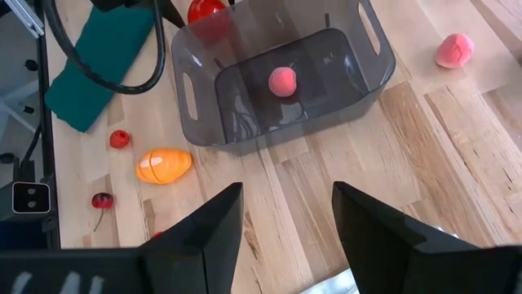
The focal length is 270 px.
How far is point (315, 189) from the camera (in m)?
0.285
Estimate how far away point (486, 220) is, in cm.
23.8
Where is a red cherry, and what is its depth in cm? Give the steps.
Location: (120, 137)
Opposite edges: (109, 139), (130, 139)
Size in the image = 130 − 109 = 21 px
Actual size ≈ 2.7 cm
Distance from the camera = focal length × actual size / size in the image = 270 × 2.7 / 21 = 34.7 cm
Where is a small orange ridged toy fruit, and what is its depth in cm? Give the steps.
Location: (165, 162)
Opposite edges: (136, 166), (190, 166)
Size in the image = 190 − 136 = 54 px
Actual size ≈ 6.3 cm
Distance from the camera = focal length × actual size / size in the image = 270 × 6.3 / 54 = 31.5 cm
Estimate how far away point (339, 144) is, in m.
0.290
